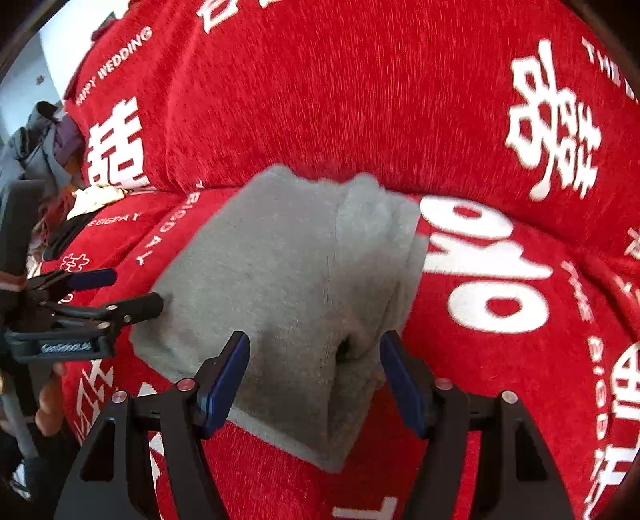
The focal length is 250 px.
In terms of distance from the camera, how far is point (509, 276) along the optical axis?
19.5 centimetres

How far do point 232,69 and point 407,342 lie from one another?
37.4 centimetres

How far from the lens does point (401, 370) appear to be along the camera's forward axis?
8.4cm

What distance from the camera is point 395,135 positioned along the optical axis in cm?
22.9

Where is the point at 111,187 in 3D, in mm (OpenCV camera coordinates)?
(-571, -238, 483)

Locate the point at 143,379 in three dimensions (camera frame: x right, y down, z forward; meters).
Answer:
(-0.161, 0.101, 0.174)

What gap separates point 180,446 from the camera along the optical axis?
0.151 ft

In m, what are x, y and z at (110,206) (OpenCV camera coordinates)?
(-0.575, -0.185, 0.495)

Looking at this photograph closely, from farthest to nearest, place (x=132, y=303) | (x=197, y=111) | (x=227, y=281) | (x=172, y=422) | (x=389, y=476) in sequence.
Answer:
(x=197, y=111) → (x=227, y=281) → (x=132, y=303) → (x=389, y=476) → (x=172, y=422)

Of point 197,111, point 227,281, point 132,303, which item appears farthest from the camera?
point 197,111

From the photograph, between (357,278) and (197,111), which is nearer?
(357,278)

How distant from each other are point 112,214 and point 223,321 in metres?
0.580

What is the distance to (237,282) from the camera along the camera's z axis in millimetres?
172

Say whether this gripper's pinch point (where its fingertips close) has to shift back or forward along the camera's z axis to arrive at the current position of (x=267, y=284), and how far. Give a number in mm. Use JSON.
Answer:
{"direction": "forward", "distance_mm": 41}

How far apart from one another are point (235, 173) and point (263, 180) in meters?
0.100

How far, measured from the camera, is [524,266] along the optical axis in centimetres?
20.0

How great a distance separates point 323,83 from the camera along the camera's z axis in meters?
0.212

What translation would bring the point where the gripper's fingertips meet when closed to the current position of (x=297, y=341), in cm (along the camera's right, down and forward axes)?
(-1.2, 0.6, 1.7)

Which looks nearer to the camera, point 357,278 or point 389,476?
point 389,476

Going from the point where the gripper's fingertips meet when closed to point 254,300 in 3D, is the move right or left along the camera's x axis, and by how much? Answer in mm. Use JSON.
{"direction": "left", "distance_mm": 42}

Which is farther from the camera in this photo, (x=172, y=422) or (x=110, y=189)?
(x=110, y=189)

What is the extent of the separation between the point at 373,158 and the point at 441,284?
164 millimetres

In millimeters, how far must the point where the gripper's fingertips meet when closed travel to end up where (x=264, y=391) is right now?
48

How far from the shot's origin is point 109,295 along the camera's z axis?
10.53 inches

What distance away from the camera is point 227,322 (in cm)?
15.5

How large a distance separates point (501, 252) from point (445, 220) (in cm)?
7.8

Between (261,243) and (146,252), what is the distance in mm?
248
